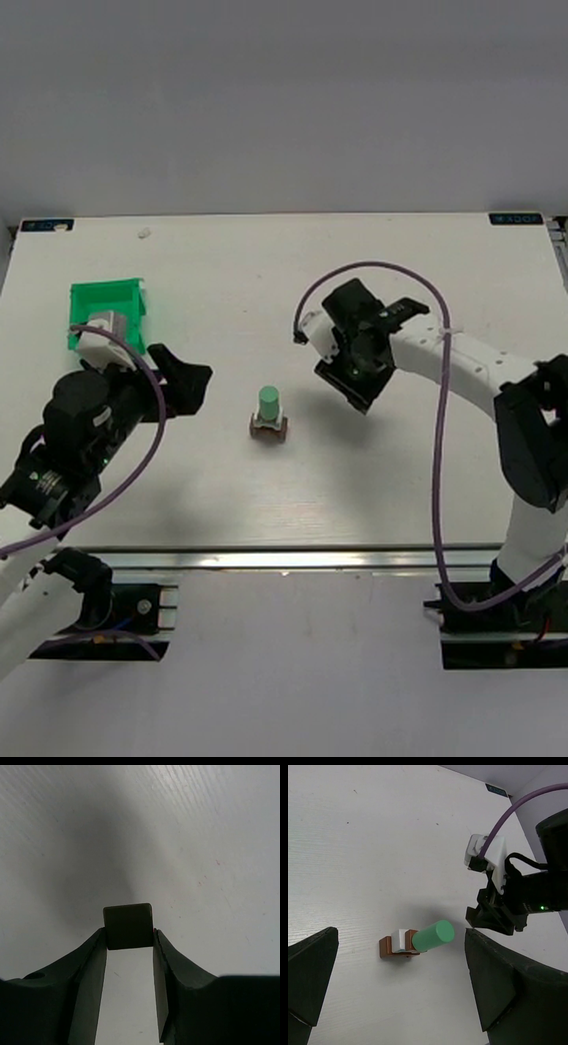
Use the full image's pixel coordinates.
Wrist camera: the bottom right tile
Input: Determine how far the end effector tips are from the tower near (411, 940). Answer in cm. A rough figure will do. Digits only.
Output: 18
